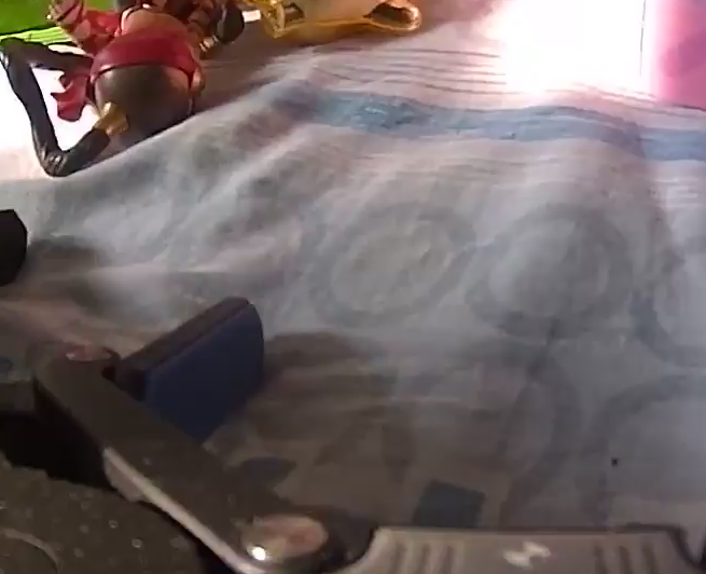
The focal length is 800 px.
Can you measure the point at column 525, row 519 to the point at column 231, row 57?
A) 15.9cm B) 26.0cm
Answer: A)
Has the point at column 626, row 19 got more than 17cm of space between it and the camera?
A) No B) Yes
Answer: B)
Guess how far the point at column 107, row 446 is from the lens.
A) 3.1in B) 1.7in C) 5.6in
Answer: A)
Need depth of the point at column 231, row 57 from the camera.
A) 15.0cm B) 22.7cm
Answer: B)
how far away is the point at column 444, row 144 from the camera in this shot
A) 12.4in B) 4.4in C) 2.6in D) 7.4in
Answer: D)
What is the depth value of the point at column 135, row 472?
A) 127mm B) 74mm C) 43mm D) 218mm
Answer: B)
